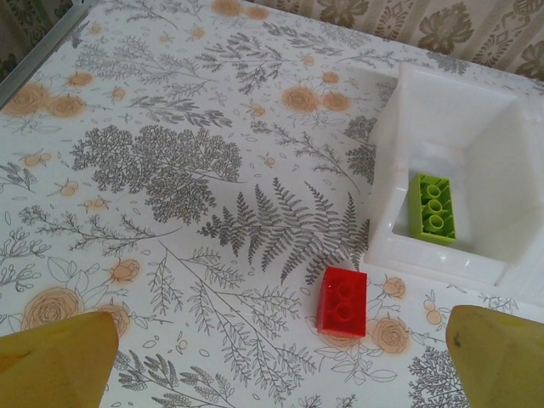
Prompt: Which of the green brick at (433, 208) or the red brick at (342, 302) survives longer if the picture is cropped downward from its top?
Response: The red brick.

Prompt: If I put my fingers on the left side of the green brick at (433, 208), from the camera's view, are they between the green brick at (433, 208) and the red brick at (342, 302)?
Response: Yes.

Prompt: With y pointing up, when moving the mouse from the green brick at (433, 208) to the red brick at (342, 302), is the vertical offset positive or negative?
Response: Negative.

